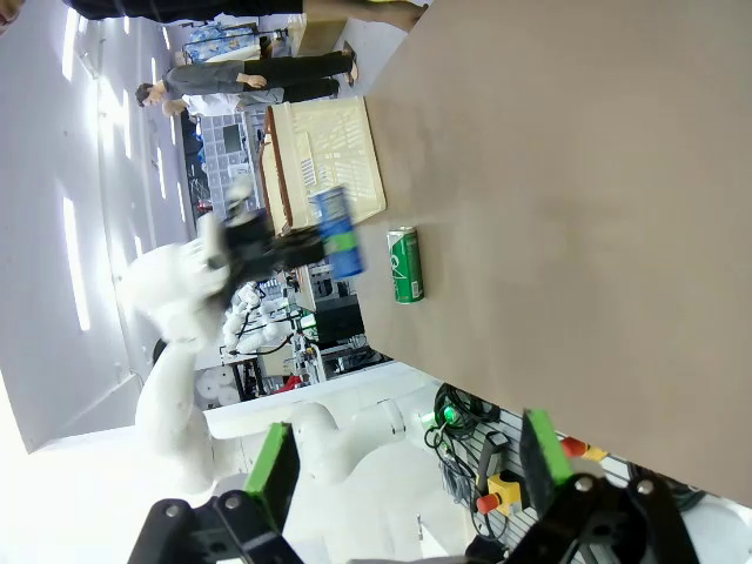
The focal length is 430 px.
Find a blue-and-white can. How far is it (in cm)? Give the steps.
Location: (338, 233)
Endpoints: (328, 189), (349, 276)
Apparent size = sqrt((349 - 328)**2 + (276 - 189)**2) = 89 px
Real size ~ 12.6 cm
Distance = focal length * real size / apparent size = 430 * 12.6 / 89 = 60.9 cm
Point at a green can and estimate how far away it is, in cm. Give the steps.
Location: (405, 264)
Endpoints: (401, 227), (410, 304)
Apparent size = sqrt((410 - 401)**2 + (304 - 227)**2) = 78 px
Real size ~ 13.6 cm
Distance = focal length * real size / apparent size = 430 * 13.6 / 78 = 75.0 cm
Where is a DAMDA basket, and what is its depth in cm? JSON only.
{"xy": [323, 166], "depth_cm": 79.4}
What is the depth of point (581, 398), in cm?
39.9
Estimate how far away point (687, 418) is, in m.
0.27
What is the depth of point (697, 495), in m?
0.35
